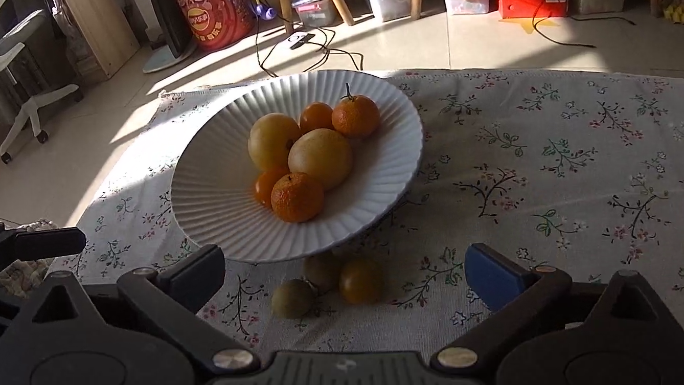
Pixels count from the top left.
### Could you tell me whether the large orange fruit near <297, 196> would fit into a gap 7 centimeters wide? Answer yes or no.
yes

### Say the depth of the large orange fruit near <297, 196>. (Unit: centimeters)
25.1

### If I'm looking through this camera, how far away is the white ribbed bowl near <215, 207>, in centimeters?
28.3

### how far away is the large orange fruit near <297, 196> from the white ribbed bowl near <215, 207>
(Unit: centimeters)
7.8

